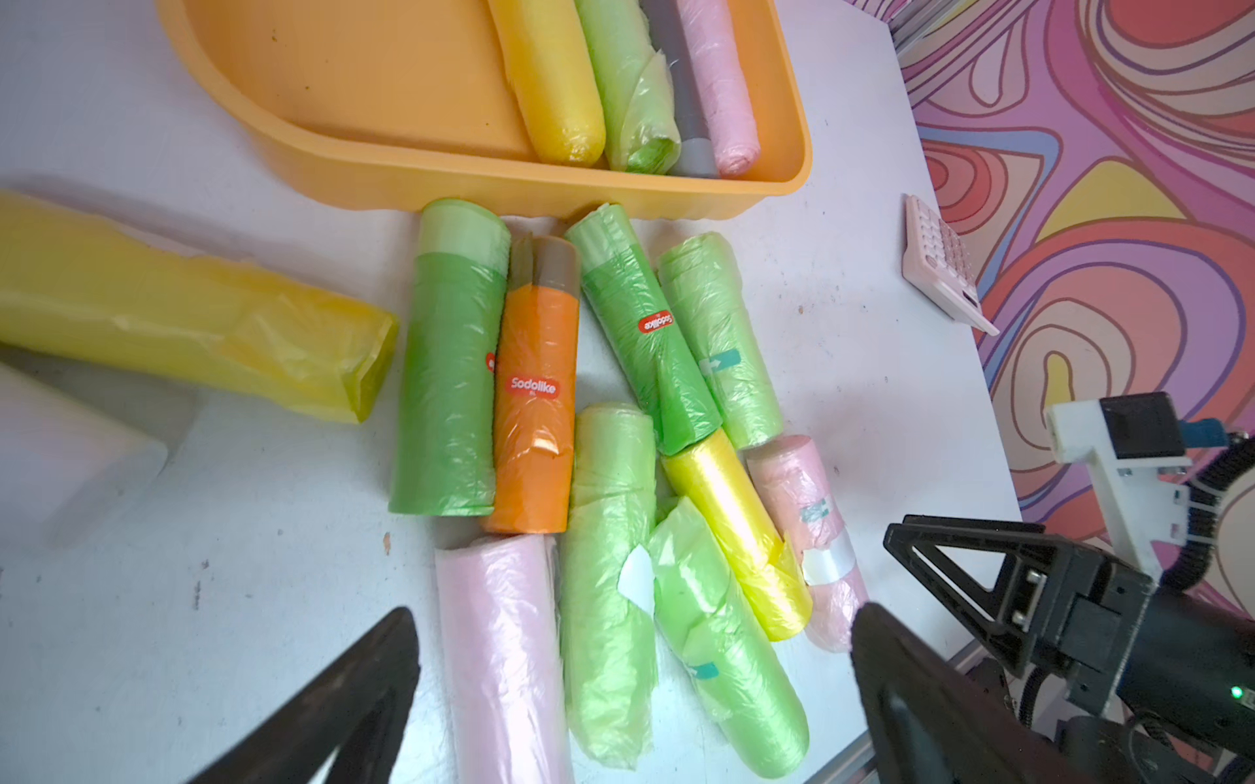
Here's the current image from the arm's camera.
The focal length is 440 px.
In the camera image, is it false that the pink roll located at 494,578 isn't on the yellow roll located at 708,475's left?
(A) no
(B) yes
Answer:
(B)
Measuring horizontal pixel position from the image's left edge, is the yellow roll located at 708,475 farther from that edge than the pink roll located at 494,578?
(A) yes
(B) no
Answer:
(A)
